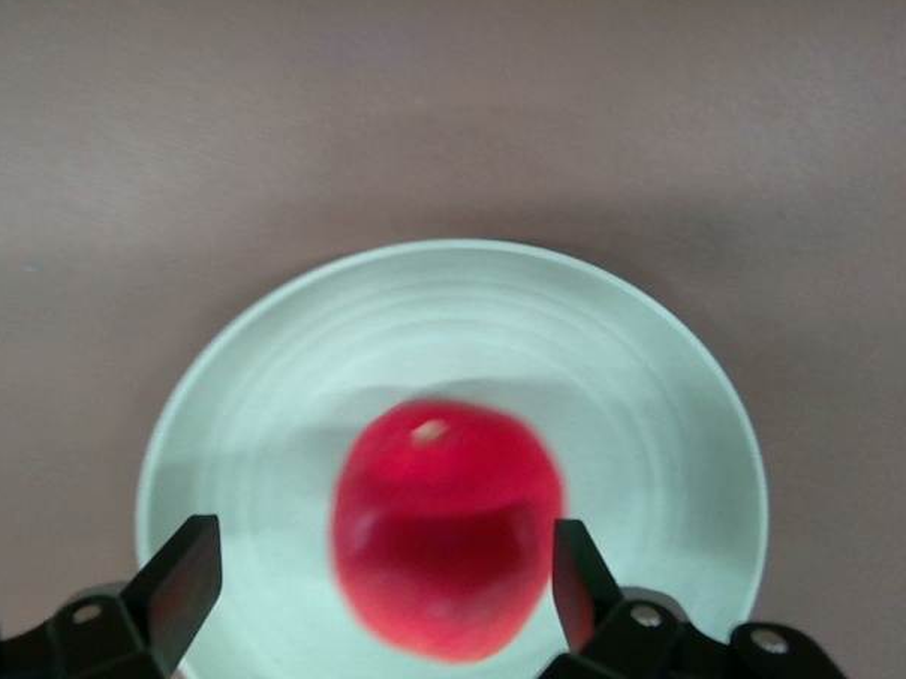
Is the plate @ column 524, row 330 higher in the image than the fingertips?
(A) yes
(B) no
A
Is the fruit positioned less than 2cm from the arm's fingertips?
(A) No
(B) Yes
A
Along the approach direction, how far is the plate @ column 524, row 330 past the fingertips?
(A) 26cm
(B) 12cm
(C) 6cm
C
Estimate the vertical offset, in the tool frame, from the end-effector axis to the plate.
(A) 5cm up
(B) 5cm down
A
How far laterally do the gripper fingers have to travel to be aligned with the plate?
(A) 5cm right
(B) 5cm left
A
